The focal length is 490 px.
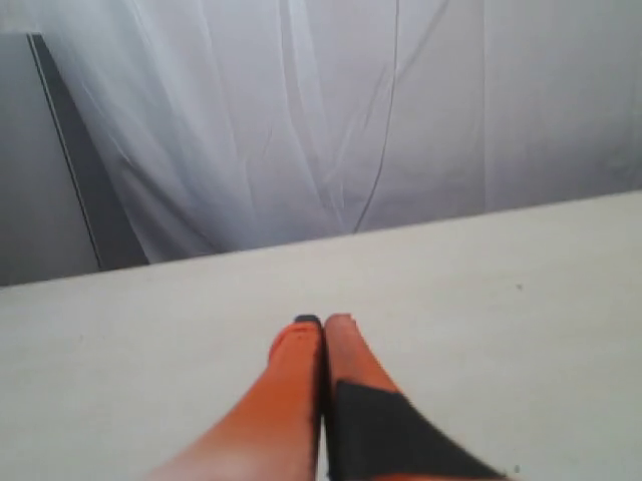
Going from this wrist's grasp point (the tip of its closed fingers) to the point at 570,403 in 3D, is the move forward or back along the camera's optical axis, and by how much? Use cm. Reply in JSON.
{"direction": "forward", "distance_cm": 26.5}

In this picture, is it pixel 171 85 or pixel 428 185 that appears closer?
pixel 171 85

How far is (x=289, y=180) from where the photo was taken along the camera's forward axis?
82.1cm

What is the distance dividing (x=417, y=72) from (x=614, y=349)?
48.3 cm

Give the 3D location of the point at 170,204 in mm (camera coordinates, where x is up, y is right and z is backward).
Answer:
(23, -264, -874)

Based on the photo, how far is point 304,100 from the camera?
2.523 ft

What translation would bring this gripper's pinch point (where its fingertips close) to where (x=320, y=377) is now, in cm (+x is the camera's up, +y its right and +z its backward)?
(0.1, -0.1, 2.3)

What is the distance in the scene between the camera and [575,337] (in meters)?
0.455

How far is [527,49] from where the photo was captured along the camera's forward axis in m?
0.762

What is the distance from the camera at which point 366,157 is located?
811 millimetres

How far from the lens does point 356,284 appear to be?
582 mm

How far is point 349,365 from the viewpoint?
90 mm

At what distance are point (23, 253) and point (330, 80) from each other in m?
0.584

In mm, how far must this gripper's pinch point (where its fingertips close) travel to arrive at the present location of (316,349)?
24

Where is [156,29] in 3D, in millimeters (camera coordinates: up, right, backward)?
(276, -237, -728)

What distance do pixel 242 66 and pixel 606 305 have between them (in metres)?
0.568

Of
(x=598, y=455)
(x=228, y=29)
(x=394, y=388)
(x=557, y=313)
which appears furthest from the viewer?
(x=228, y=29)

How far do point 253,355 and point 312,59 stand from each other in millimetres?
459

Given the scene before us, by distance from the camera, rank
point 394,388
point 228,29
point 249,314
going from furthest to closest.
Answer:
point 228,29, point 249,314, point 394,388

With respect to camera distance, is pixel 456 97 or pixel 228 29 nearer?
pixel 228 29

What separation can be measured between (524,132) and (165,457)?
710 millimetres

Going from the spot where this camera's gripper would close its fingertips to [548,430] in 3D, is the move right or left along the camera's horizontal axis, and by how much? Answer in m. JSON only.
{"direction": "right", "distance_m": 0.165}

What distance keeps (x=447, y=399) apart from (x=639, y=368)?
0.530 feet

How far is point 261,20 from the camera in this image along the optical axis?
71.6cm

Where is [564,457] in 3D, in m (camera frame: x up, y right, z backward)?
(-0.164, 0.168, -0.342)

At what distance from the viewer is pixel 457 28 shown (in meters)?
0.739

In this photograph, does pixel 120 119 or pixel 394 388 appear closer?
pixel 394 388
